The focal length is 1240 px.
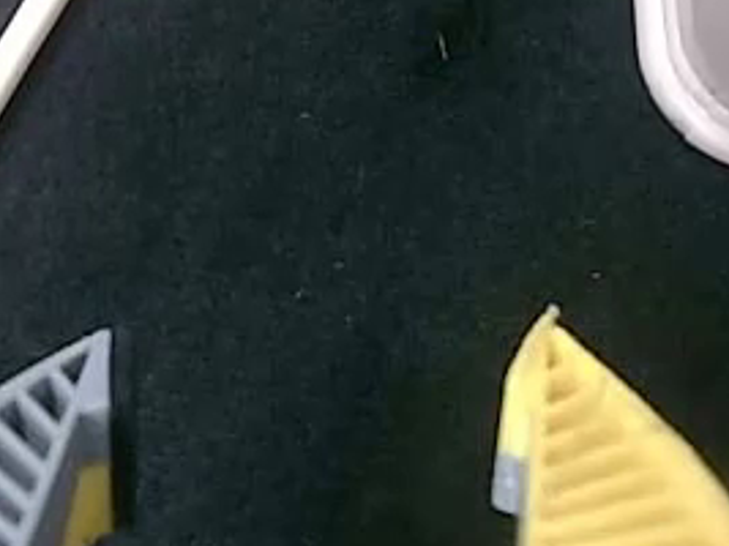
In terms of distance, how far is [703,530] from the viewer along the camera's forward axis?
11.0 centimetres

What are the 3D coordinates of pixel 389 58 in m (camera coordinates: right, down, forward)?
(0.004, -0.032, 0.184)

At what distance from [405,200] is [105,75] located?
4.9 centimetres

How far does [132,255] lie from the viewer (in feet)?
0.572

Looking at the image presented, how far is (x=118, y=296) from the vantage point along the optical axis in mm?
173

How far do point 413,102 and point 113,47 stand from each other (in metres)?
0.046

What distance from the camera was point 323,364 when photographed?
17.2cm

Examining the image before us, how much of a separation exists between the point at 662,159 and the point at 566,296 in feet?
0.081

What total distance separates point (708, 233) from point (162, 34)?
8.3 cm

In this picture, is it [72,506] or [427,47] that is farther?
[427,47]

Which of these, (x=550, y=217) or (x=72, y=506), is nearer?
(x=72, y=506)

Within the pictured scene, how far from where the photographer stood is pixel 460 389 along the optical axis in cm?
17.2

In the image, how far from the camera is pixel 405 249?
0.579 ft

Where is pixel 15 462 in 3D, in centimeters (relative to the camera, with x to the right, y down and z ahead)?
(-3.1, 1.7, 11.0)

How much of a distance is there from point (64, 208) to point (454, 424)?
62 millimetres

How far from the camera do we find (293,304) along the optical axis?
0.570ft

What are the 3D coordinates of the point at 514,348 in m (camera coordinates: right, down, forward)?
(0.020, 0.010, 0.173)

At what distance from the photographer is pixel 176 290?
173 mm

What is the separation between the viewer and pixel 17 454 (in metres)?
0.109

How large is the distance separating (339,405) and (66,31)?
0.070m
